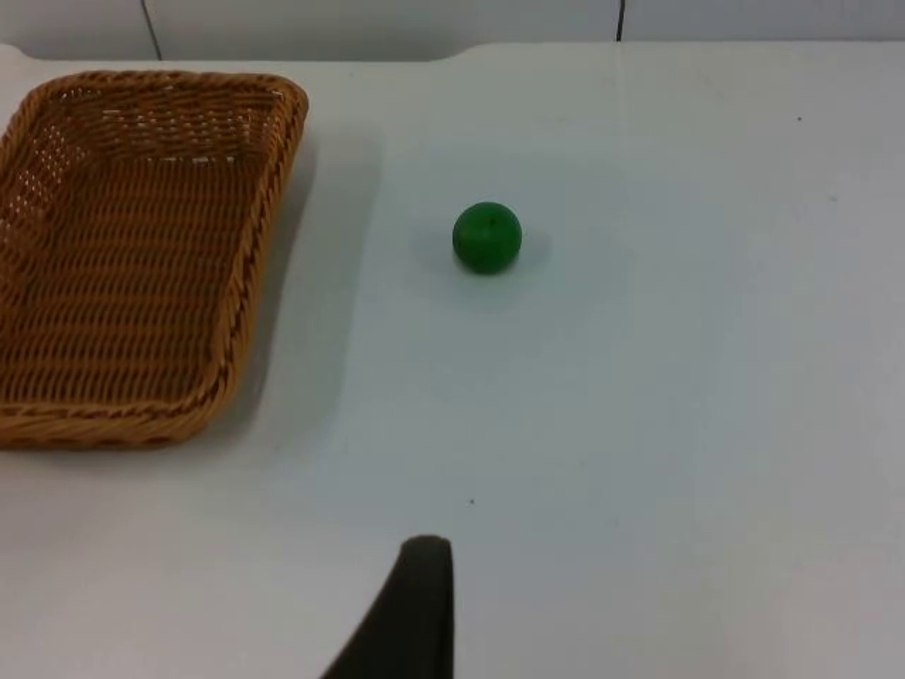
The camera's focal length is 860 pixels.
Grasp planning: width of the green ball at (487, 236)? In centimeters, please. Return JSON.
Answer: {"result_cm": 4.4}
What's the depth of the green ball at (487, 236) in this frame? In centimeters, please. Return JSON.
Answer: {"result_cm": 53.0}
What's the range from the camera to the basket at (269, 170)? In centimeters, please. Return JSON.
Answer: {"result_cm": 53.0}
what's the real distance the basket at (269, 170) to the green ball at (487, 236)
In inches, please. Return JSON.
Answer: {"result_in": 5.5}
